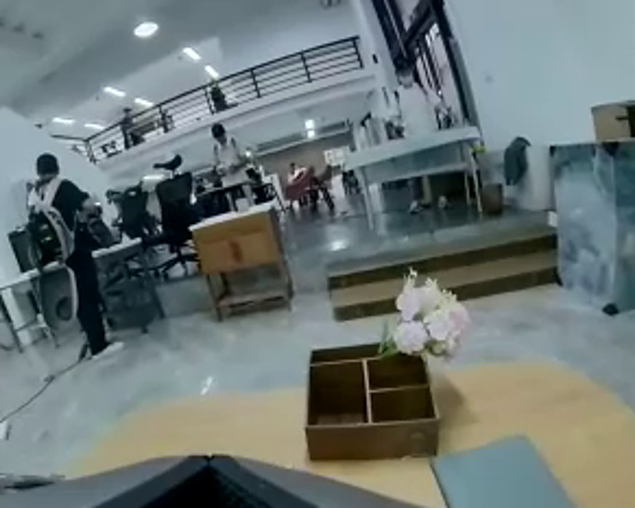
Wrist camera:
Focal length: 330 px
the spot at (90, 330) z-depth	203.1 centimeters
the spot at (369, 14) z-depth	506.2 centimeters
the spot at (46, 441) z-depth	104.4 centimeters
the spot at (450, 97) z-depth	416.0 centimeters
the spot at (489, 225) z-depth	240.1 centimeters
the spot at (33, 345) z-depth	248.9 centimeters
